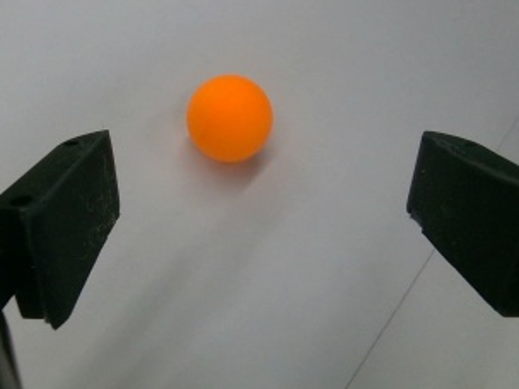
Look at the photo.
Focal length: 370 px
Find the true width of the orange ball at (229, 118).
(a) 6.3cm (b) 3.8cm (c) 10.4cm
b
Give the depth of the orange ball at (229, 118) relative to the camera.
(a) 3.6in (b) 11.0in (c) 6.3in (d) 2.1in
c
